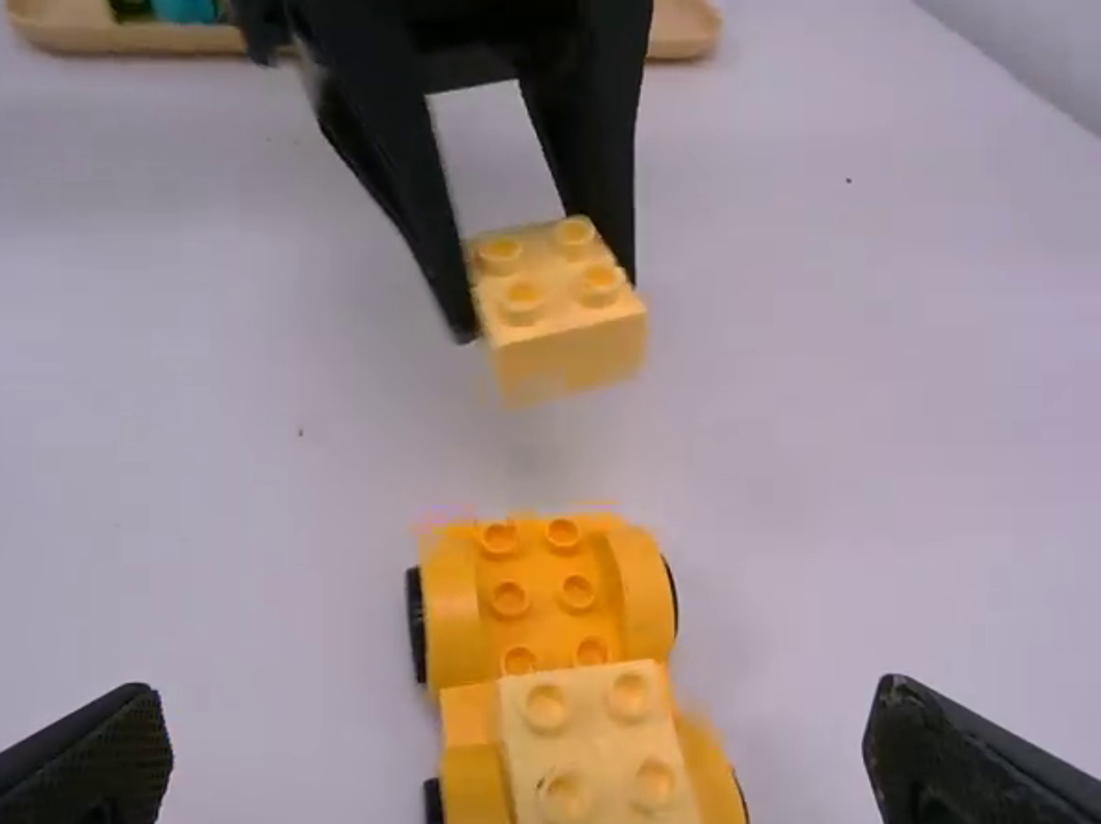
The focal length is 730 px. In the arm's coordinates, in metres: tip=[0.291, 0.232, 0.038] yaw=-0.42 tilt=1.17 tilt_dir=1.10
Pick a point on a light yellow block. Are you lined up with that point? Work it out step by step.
Light yellow block: at (604, 798)
Going straight down, the gripper lands at: (488, 812)
Offset right in the image ≈ 0.019 m
Offset up in the image ≈ 0.001 m
Image right, in the arm's axes = (cos(yaw), sin(yaw)) = (cos(-0.42), sin(-0.42)) = (0.913, -0.408)
Image up, in the arm's axes = (-sin(yaw), cos(yaw)) = (0.408, 0.913)
Move = offset right × image right + offset up × image up = 0.019 × (0.913, -0.408) + 0.001 × (0.408, 0.913) = (0.018, -0.007) m
Goal = tip + move = (0.291, 0.232) + (0.018, -0.007) = (0.309, 0.225) m
Distance to move = √(0.018² + (-0.007)²) = 0.019 m
Lined up (within 0.02 m)? 0.019 < 0.02, so yes
